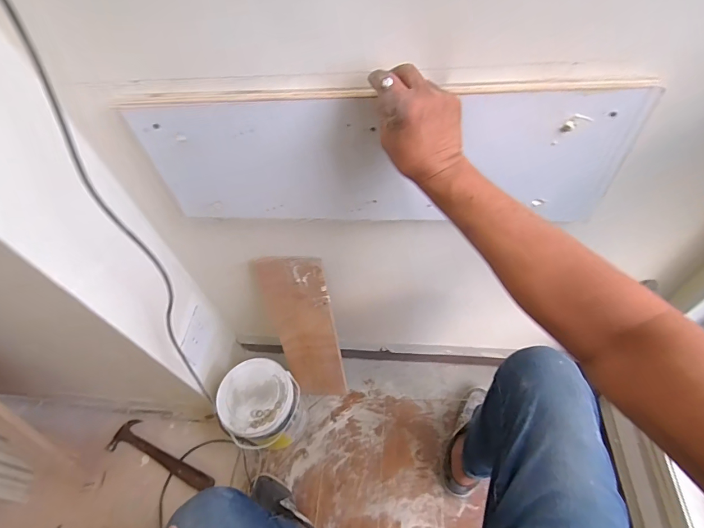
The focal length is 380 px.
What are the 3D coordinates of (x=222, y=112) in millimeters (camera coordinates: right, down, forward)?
(-168, -196, 499)

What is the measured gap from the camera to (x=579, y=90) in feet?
1.38

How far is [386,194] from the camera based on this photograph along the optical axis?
57.4 centimetres

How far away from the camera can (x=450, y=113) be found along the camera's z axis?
1.280 feet

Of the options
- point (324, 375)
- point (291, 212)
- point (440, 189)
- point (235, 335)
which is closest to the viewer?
point (440, 189)

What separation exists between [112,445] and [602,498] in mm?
1088

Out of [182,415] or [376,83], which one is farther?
[182,415]

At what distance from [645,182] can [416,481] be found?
79.9cm

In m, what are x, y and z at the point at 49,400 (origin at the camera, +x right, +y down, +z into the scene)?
(-0.833, 0.377, 1.059)

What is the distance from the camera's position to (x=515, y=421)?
55.5cm

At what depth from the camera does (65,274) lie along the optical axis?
0.56 metres

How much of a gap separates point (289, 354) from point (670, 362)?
0.79 m

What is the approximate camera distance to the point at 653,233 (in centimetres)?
71.0

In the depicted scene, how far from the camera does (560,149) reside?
1.588 feet

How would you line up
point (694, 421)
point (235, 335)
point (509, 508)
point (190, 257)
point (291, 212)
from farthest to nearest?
1. point (235, 335)
2. point (190, 257)
3. point (291, 212)
4. point (509, 508)
5. point (694, 421)

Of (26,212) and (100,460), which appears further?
(100,460)

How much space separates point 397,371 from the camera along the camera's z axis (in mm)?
1065

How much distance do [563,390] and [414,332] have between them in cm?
48.1

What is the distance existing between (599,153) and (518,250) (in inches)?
9.88

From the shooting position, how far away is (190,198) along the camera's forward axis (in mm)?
619

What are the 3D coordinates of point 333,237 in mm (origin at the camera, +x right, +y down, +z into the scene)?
(-43, -60, 888)

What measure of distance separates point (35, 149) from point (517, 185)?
651mm

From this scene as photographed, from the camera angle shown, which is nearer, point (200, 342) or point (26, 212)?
point (26, 212)
